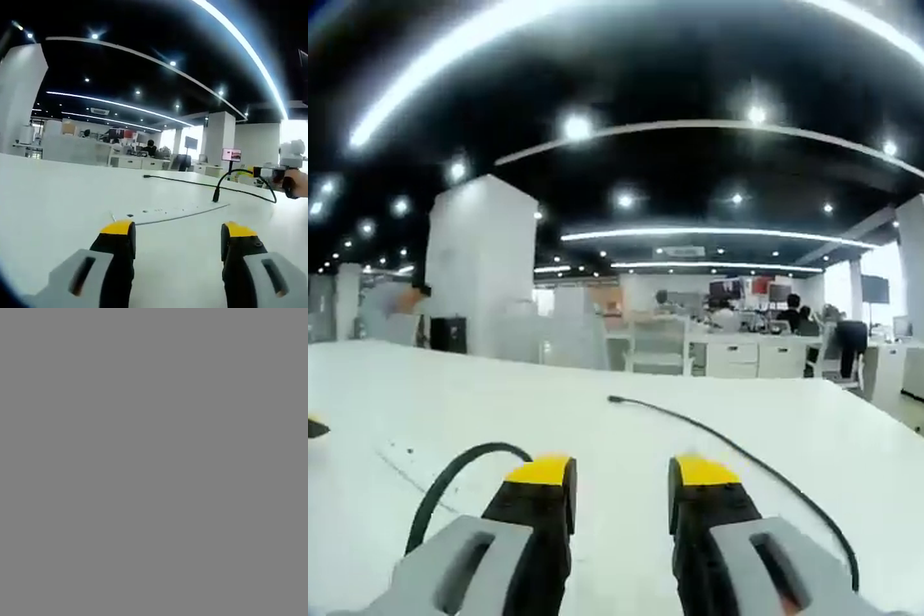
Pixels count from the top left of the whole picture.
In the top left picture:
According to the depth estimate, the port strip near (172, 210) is 25.6 cm from the camera.
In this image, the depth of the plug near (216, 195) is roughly 32.2 cm.
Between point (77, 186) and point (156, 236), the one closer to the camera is point (156, 236).
